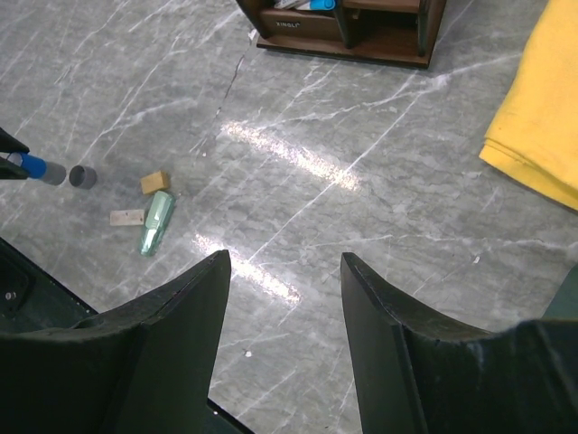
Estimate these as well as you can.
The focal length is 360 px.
Q: From the camera, how far is the spot at <524, 178> in centimetres?
A: The camera depth at the spot at <524, 178> is 32.1 cm.
Q: Which one's further back, the spot at <142, 78> or the spot at <336, 368>?
A: Comparing how far the spot at <142, 78> and the spot at <336, 368> are from the camera, the farther is the spot at <142, 78>.
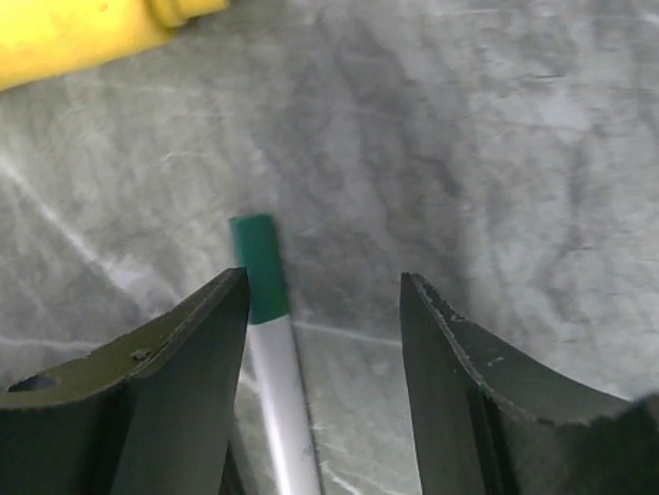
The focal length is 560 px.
Q: From the camera, how far is the spot at <428, 407> in centimetres?
A: The camera depth at the spot at <428, 407> is 10.2 cm.
Q: Which one's further back, the spot at <495, 401> or the spot at <370, 224>?
A: Comparing how far the spot at <495, 401> and the spot at <370, 224> are from the camera, the farther is the spot at <370, 224>.
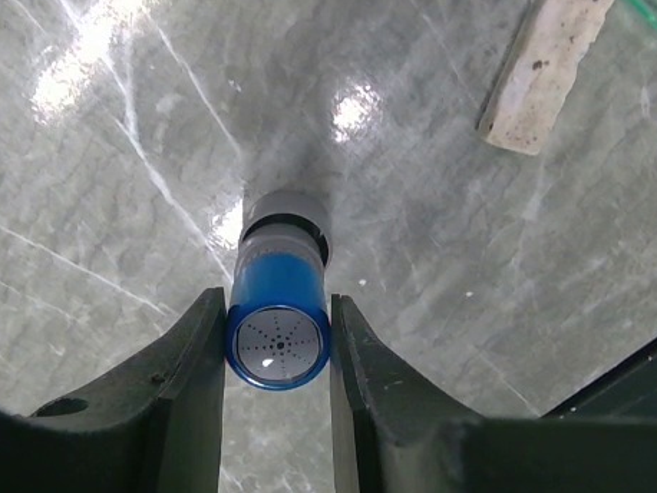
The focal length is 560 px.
Q: From the camera, how far is the spot at <192, 91> in centimetres?
A: The camera depth at the spot at <192, 91> is 18.2 cm.
Q: Which one's further back, the spot at <597, 273> or the spot at <344, 125>?
A: Comparing how far the spot at <597, 273> and the spot at <344, 125> are from the camera, the farther is the spot at <597, 273>.
